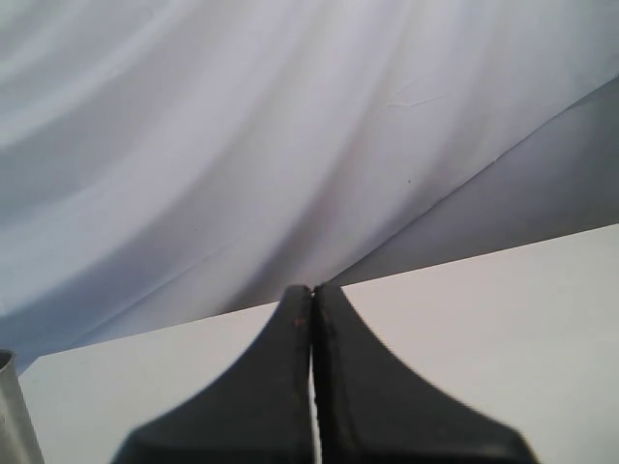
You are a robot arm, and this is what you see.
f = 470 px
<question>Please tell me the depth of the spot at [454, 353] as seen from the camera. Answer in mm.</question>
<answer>387</answer>
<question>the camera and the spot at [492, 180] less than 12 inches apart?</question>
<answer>Nope.</answer>
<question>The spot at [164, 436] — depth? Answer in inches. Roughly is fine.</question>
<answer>2</answer>
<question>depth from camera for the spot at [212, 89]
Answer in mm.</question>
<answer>641</answer>
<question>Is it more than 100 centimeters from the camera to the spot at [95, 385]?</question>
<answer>Nope.</answer>
